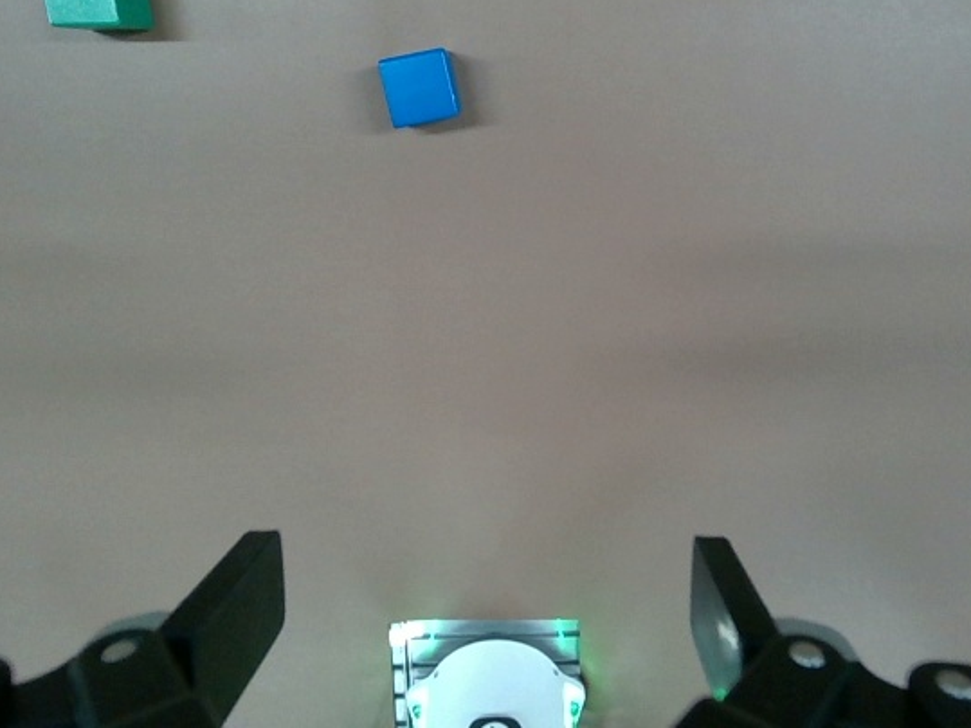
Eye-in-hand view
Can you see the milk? No.
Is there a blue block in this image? Yes.
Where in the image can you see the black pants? This photo doesn't show any black pants.
